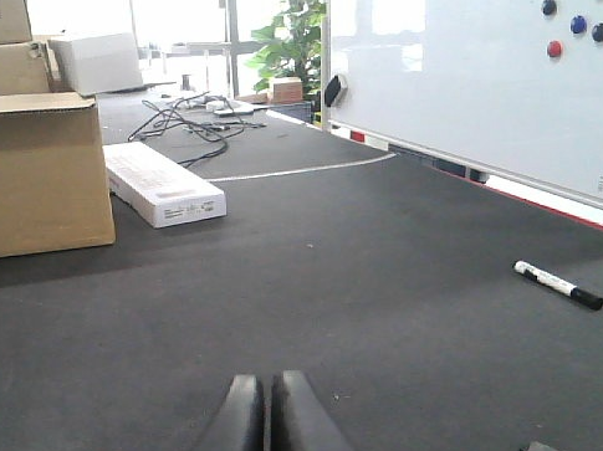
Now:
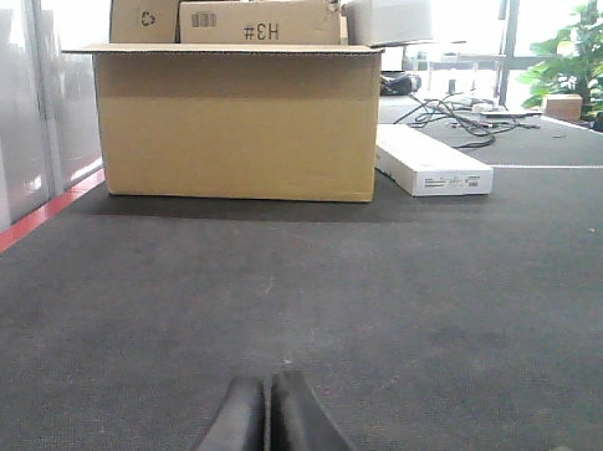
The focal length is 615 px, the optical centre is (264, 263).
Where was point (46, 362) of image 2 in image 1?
out of view
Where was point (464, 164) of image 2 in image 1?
[198, 188]
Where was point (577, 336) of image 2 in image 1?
[301, 374]
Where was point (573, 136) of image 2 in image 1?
[294, 133]
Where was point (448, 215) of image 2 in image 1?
[188, 248]
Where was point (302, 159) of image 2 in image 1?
[32, 211]
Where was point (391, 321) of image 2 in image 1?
[139, 398]
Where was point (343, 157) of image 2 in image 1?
[76, 203]
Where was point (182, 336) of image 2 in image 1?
out of view
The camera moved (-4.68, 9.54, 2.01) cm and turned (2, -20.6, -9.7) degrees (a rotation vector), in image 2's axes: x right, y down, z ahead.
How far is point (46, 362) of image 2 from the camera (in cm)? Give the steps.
Match in image 1: out of view, so can't triangulate
Estimated depth ≈ 51.7 cm
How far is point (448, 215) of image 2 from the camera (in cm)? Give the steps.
Match in image 1: (188, 248)
Lens distortion: small
Corrected for the turn = (188, 248) rotated by (-2, 20.6, 9.7) degrees = (413, 276)
Disparity in y = 276 − 215 = 61 px
Pixels from centre = 276 − 263 = 13 px
Depth = (focal length × move down − pixels from centre × move ahead) / disparity = (615 × 9.54 − 13 × 2.01) / 61 = (5867.1 − 26.13) / 61 = 5840.97 / 61 = 95.8 cm
